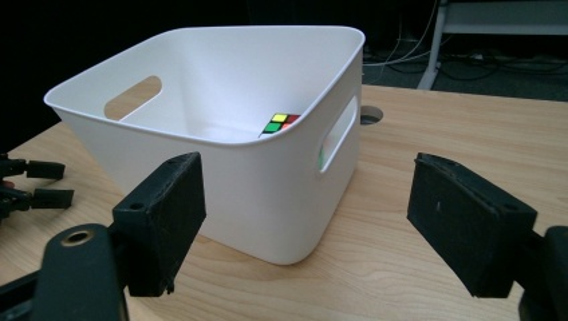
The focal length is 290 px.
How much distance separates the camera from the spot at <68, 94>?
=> Roughly 27.9cm.
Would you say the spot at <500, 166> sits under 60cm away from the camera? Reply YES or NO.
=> YES
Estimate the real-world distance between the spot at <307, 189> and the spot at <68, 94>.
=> approx 25.2cm
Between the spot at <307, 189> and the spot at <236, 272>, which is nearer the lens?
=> The nearer one is the spot at <307, 189>.
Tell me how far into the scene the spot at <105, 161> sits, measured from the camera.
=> I'd estimate 27.1cm.
